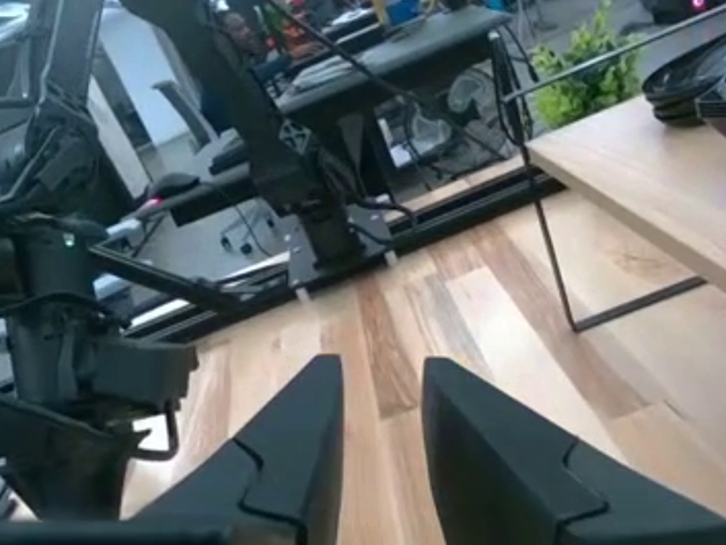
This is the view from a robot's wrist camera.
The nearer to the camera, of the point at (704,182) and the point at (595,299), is the point at (704,182).
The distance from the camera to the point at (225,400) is 0.593 m.
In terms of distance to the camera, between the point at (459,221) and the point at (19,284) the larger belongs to the point at (459,221).
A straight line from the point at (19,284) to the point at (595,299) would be 0.409 m long.
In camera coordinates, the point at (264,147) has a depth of 0.672 m.
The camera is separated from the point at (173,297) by 0.752 m.
